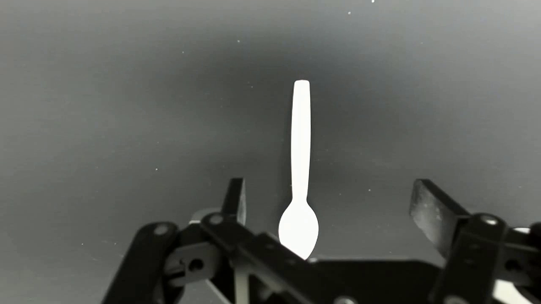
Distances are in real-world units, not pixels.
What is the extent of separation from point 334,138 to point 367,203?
0.216ft

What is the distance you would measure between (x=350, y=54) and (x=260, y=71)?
0.060 m

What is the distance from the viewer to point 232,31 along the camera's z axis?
19.4 cm

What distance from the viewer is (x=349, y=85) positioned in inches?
8.28

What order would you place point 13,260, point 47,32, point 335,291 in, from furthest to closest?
1. point 13,260
2. point 47,32
3. point 335,291

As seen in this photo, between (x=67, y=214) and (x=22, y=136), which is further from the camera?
(x=67, y=214)

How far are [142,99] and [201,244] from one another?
0.447 ft

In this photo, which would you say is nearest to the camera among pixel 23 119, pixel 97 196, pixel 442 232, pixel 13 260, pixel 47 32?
pixel 442 232

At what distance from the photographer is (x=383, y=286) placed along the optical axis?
0.279 ft

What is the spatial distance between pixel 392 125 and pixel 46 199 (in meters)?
0.268

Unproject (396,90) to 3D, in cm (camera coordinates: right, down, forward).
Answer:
(8.5, -4.4, 21.3)

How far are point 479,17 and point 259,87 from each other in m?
0.145

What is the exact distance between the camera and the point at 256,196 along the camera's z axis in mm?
245

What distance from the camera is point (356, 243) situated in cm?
26.8

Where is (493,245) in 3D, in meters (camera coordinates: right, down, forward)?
(0.067, 0.028, 0.093)

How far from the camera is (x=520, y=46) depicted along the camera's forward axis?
20.2 cm

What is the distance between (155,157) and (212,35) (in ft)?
0.318

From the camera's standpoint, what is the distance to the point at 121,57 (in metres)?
0.199

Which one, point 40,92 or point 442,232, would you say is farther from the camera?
point 40,92

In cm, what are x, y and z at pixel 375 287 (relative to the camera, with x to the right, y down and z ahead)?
(2.8, 3.7, 8.5)

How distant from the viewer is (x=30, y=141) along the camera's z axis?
0.220m

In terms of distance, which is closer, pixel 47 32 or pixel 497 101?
pixel 47 32

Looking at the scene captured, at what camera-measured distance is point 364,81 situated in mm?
210
